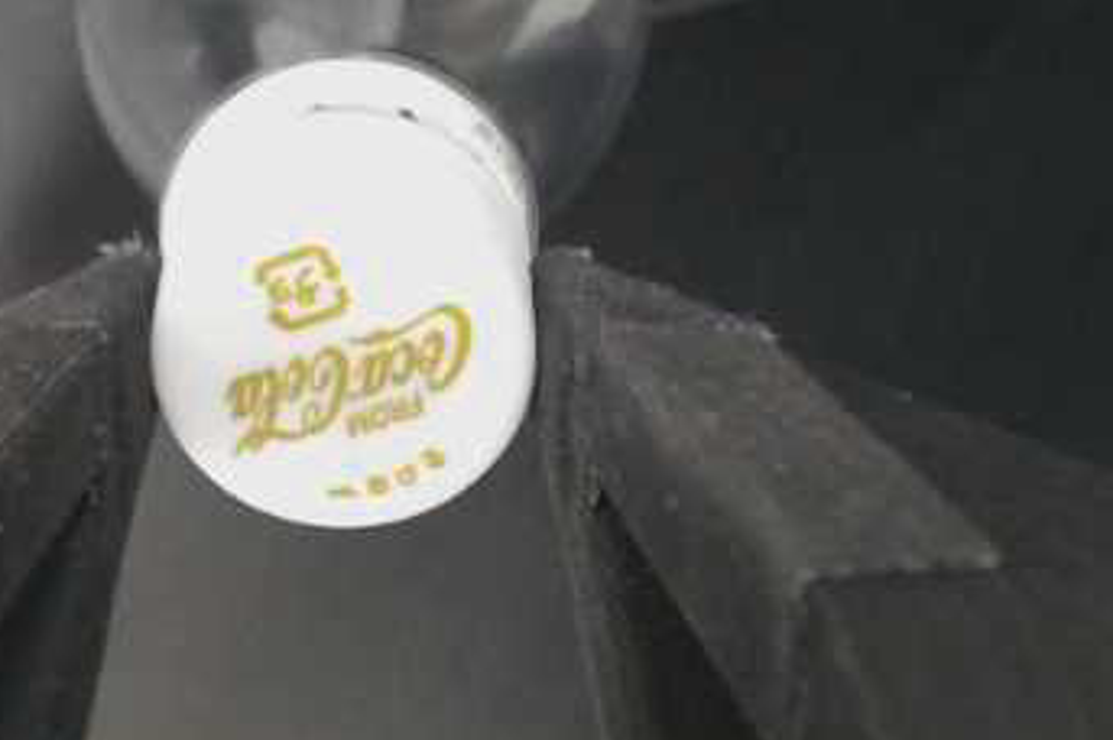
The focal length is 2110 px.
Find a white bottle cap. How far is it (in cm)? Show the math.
Pixel: (345, 316)
Edge pixels: (343, 60), (343, 527)
Size in pixels = 527 − 60 = 467 px
Physical size ≈ 3.8 cm
Distance from the camera = focal length × physical size ÷ size in pixels = 2110 × 3.8 ÷ 467 = 17.2 cm
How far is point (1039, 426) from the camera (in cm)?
38.7
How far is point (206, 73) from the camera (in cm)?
21.4
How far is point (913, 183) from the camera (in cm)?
37.0
